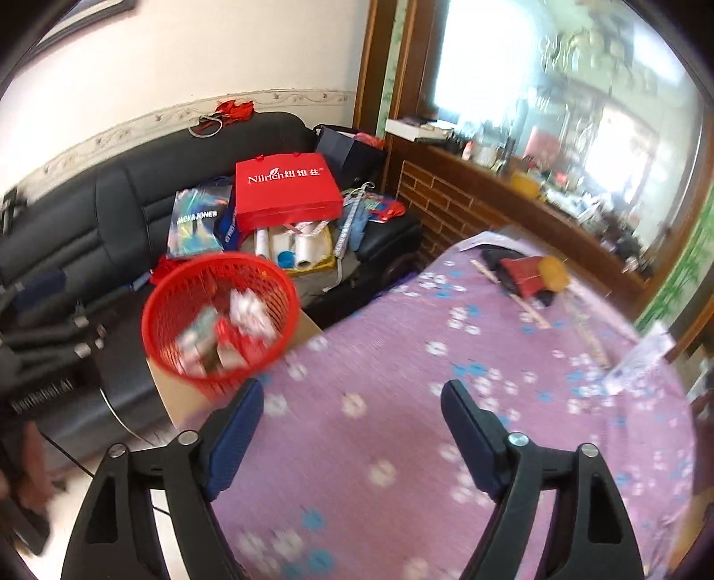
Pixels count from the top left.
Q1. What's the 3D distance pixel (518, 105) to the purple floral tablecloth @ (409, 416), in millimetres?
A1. Close to 1140 millimetres.

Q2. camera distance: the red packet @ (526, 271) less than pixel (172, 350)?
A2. no

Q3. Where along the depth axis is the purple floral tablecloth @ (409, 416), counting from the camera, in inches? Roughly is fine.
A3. 11 inches.

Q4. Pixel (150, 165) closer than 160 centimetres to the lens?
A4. yes

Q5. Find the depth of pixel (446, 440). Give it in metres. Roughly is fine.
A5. 0.26 metres, roughly.

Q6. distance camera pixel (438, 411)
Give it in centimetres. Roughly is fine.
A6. 29 centimetres.

